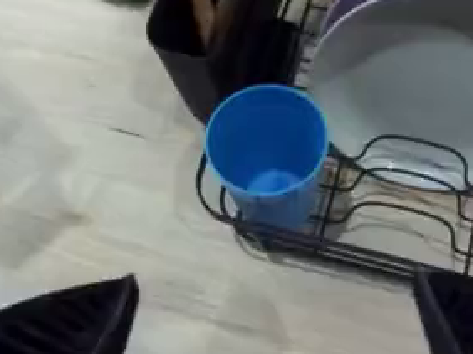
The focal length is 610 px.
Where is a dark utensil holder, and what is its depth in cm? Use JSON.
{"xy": [247, 59], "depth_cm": 45.1}
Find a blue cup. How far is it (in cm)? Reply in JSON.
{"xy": [265, 141], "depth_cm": 43.9}
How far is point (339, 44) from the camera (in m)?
0.41
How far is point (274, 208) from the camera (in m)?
0.39
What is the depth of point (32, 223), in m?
0.49
